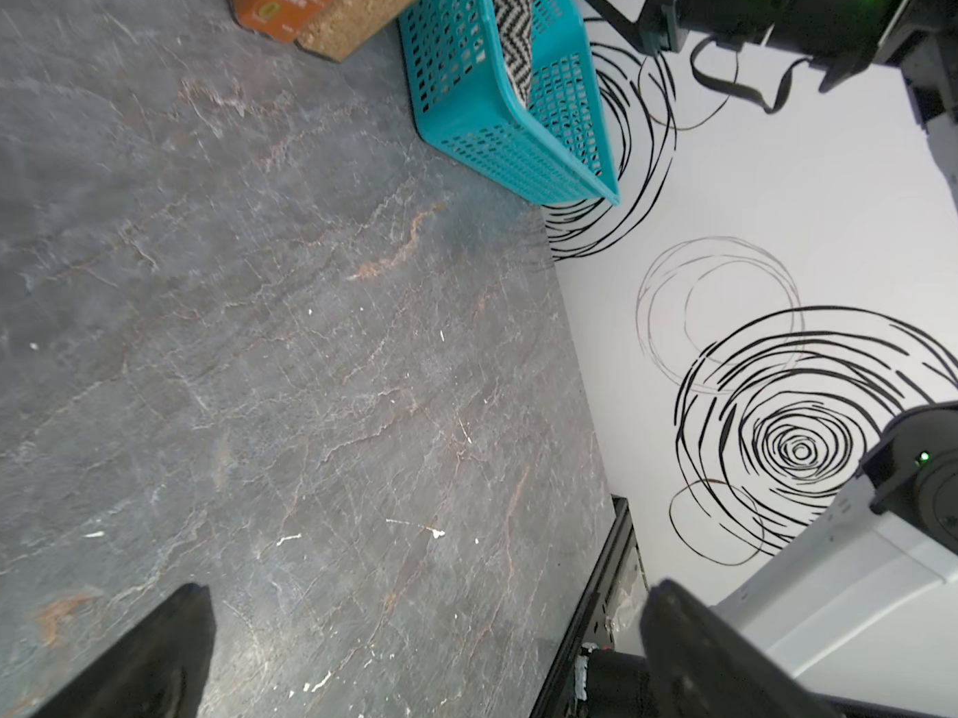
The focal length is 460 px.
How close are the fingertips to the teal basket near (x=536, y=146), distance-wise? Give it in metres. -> 0.410 m away.
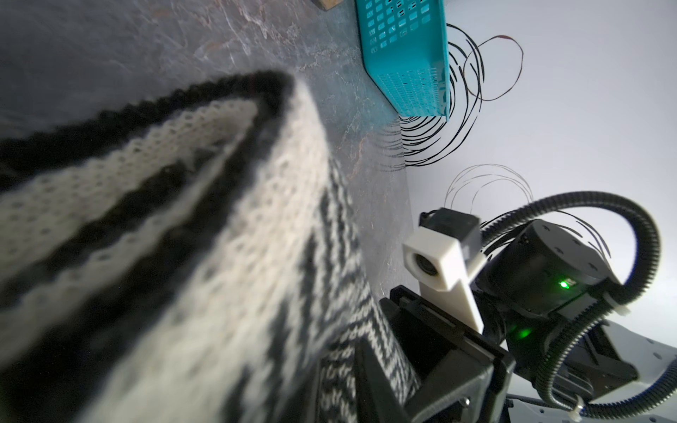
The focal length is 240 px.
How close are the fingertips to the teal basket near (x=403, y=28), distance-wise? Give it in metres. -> 0.327 m away.
